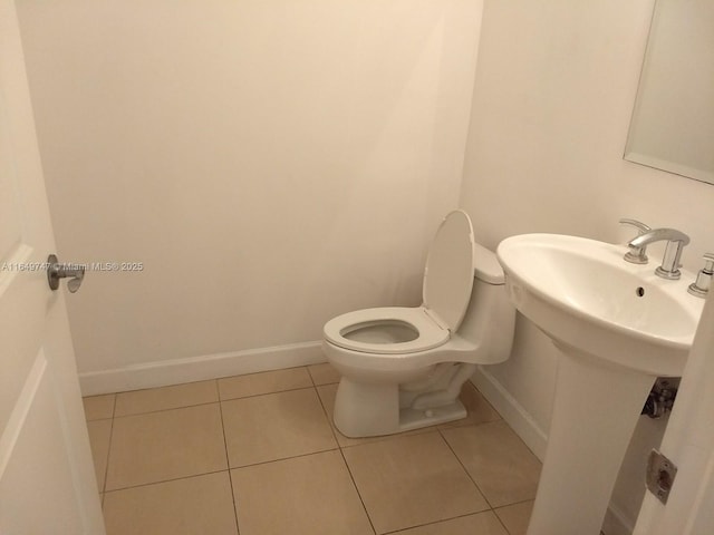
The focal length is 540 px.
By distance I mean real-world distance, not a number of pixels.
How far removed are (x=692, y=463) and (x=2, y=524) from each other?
2.69ft

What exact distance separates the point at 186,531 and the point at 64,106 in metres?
1.43

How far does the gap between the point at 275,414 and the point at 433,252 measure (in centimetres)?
90

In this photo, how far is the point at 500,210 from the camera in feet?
6.85

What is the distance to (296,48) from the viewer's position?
196 cm

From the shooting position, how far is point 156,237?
81.1 inches

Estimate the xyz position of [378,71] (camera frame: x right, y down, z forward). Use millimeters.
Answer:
(84, -754, 2072)

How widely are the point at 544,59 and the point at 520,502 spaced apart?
1.45 meters

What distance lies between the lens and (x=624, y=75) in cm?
147

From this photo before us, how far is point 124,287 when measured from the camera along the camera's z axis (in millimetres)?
2098

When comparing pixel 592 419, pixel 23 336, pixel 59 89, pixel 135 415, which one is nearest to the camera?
pixel 23 336

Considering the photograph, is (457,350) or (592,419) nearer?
(592,419)

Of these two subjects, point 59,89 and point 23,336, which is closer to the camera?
point 23,336

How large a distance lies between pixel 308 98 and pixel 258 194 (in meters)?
0.42

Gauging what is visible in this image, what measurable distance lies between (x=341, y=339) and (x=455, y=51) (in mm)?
1219

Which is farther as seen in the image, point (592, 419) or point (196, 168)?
point (196, 168)

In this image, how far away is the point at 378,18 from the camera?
200 cm

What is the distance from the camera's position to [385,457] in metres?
1.94

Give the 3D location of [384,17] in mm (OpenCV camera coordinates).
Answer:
(102, -932, 2004)

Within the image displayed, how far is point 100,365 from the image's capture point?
85.9 inches

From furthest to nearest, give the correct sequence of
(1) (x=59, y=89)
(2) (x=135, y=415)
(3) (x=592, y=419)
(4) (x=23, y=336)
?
(2) (x=135, y=415)
(1) (x=59, y=89)
(3) (x=592, y=419)
(4) (x=23, y=336)

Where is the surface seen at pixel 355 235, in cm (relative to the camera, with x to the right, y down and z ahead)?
(-1, -14, 229)

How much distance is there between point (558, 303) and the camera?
1.06 metres
